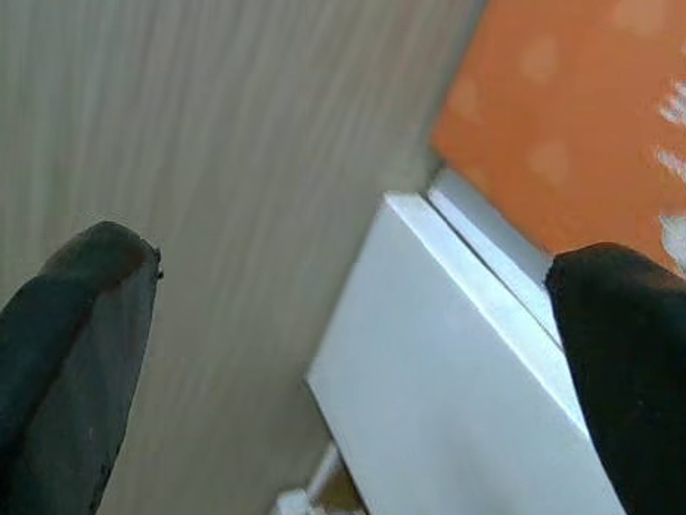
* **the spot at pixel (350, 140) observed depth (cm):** 29
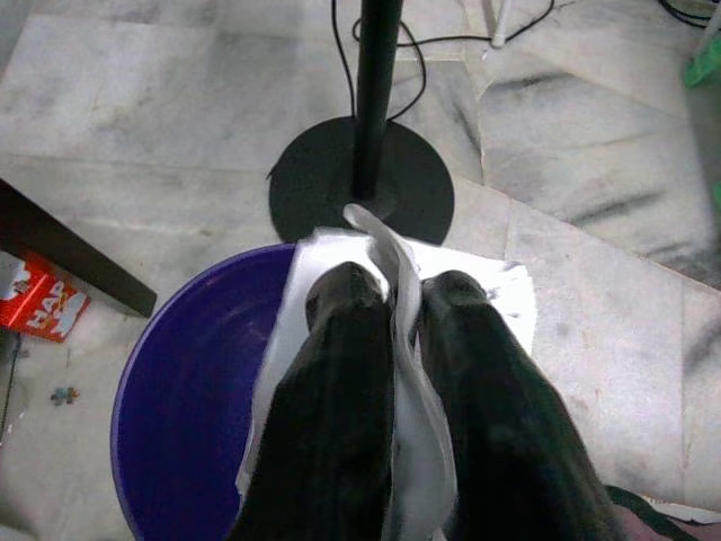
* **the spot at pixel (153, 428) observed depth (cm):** 37
